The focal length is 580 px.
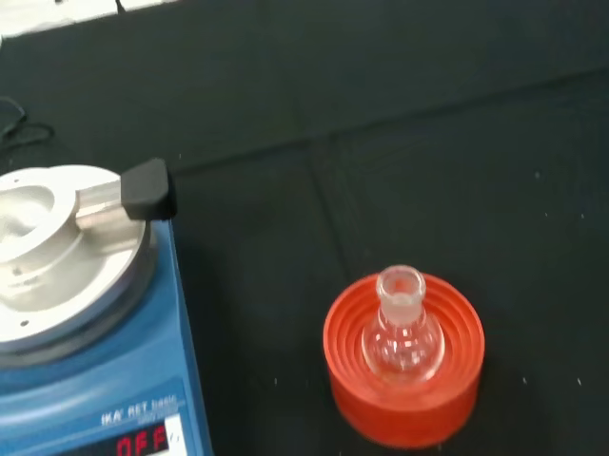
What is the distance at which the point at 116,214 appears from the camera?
36.4 centimetres

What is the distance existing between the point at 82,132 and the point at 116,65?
123 mm

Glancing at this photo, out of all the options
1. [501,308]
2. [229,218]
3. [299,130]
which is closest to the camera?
[501,308]

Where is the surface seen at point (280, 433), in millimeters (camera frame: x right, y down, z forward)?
(-17, 128, 365)

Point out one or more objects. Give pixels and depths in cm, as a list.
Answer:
- flask [403, 332]: 33.1 cm
- stand [407, 404]: 32.1 cm

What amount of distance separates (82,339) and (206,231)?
0.16 m

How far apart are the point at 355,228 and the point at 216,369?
0.16 meters

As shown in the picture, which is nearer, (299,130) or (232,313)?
(232,313)

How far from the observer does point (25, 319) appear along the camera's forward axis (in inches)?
13.19

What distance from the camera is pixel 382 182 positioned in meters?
0.51

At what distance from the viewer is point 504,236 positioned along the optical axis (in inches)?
17.76

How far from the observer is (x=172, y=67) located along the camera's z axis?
66.7 centimetres

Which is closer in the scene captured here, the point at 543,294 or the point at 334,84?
the point at 543,294

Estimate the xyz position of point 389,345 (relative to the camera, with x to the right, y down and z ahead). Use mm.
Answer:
(48, 68, 340)

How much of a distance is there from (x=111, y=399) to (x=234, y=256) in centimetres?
16.3

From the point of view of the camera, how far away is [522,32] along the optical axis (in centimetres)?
63.5

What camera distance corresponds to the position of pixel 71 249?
353 millimetres

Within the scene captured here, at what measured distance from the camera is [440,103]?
0.57 metres
